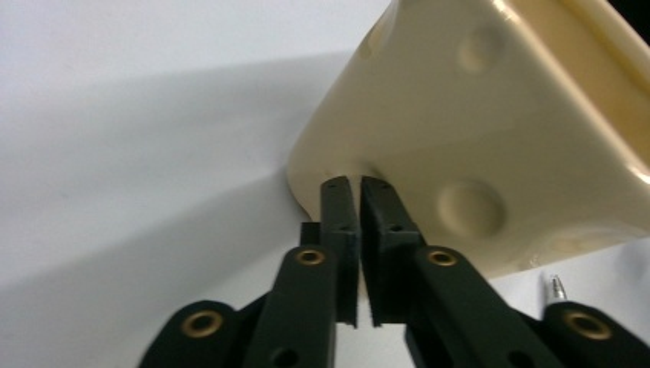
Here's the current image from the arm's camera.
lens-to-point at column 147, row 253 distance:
118 millimetres
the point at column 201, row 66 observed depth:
163 millimetres
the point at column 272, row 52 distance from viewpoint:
188 millimetres
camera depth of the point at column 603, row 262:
250 millimetres
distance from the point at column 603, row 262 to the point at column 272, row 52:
283 millimetres
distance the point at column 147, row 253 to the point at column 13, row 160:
54 millimetres
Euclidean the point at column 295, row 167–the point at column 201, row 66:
73 millimetres
